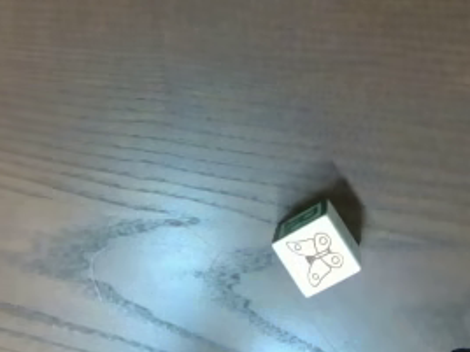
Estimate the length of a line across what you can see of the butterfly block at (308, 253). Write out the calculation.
Real size: about 3.3 cm
Opposite edges: (285, 266), (348, 231)
Apparent size = sqrt((348 - 285)^2 + (266 - 231)^2) = 72 px
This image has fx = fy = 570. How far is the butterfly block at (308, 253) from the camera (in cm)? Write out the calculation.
Depth = focal length * real size / apparent size = 570 * 3.3 / 72 = 26.1 cm
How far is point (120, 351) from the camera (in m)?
0.33
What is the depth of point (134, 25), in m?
0.29
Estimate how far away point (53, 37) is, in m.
0.30
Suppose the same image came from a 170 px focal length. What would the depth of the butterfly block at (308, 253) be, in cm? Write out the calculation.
Depth = focal length * real size / apparent size = 170 * 3.3 / 72 = 7.8 cm
